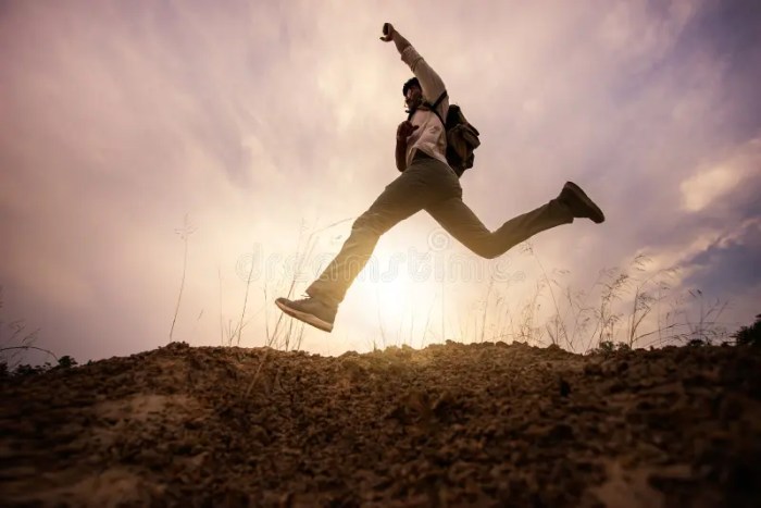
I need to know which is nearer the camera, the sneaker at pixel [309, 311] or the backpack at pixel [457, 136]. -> The sneaker.
